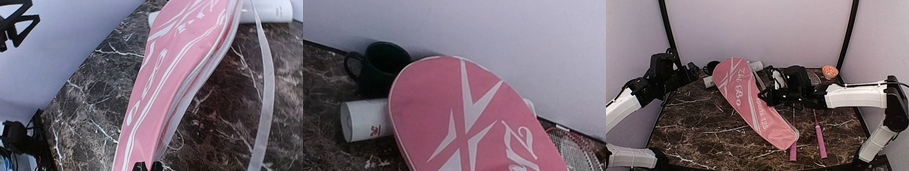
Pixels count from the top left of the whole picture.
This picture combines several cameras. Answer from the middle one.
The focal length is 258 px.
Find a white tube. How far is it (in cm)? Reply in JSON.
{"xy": [365, 120], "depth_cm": 38.9}
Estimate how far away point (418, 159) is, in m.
0.352
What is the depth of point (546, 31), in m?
0.497
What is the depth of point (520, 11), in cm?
47.2
